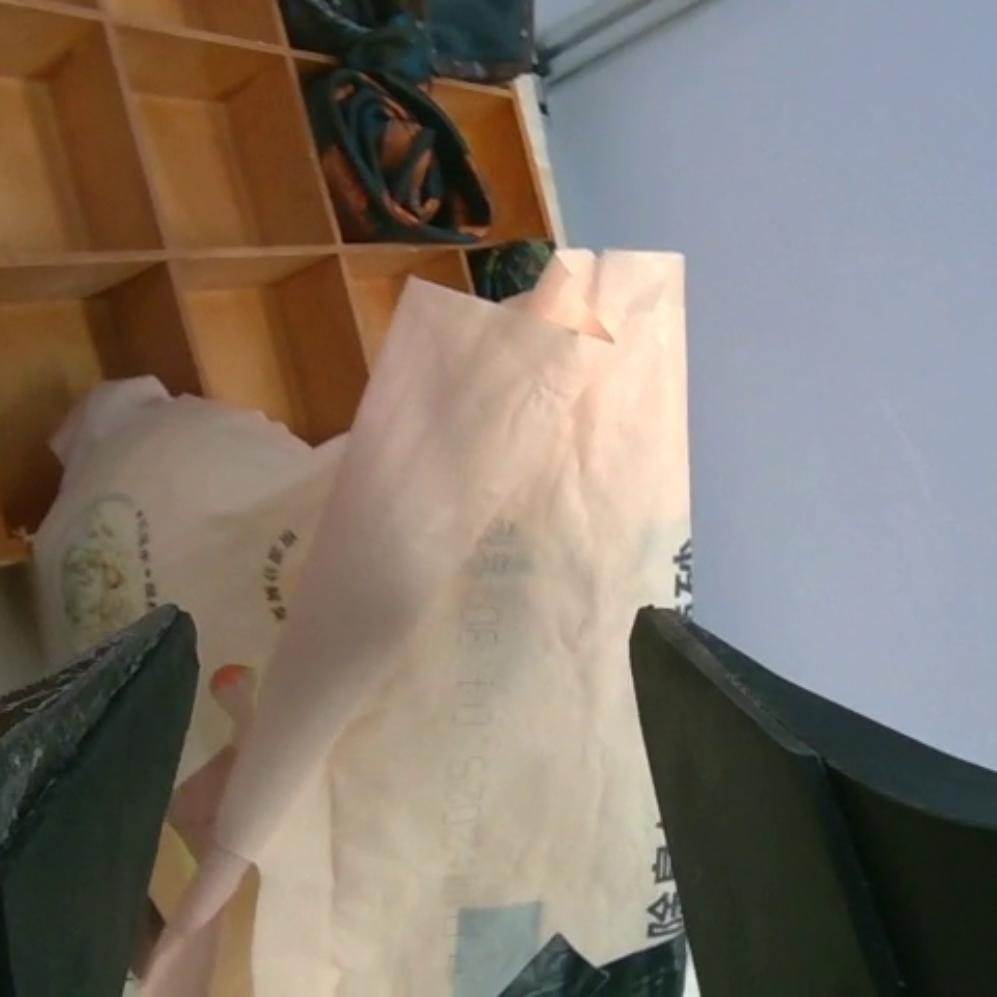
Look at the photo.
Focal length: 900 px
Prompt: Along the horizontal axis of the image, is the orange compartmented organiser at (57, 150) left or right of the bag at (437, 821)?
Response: left

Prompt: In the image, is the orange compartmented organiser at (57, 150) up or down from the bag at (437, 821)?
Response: up

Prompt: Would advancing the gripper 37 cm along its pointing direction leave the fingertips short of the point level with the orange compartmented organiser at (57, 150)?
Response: No.

